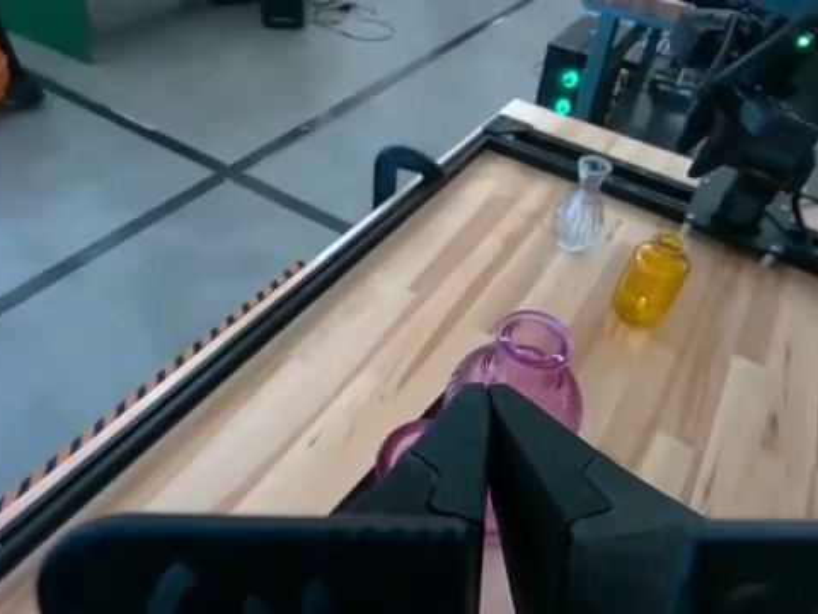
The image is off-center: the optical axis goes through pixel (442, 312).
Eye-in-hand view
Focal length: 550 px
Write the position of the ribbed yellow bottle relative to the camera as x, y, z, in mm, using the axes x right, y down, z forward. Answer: (221, -37, 569)
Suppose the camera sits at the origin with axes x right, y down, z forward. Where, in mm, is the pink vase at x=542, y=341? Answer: (40, 12, 220)
